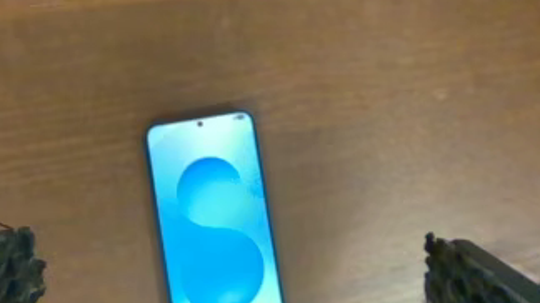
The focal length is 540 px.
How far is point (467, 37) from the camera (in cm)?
44.5
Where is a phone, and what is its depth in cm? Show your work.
Pixel: (222, 277)
Edge pixels: (162, 247), (271, 230)
Apparent span = sqrt((271 - 162)**2 + (247 - 230)**2) = 110 px
Actual span ~ 7.3 cm
Distance = focal length * actual span / apparent span = 540 * 7.3 / 110 = 35.8 cm
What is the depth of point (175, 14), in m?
0.377
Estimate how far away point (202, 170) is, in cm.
35.8
